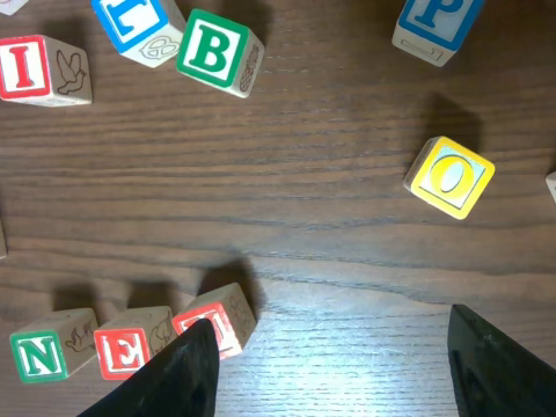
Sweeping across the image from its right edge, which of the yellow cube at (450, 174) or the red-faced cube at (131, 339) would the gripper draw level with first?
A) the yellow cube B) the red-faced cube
A

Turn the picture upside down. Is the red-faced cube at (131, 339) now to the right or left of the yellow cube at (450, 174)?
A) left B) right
B

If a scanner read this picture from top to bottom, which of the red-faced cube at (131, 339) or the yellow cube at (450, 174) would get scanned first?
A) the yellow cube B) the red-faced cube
A

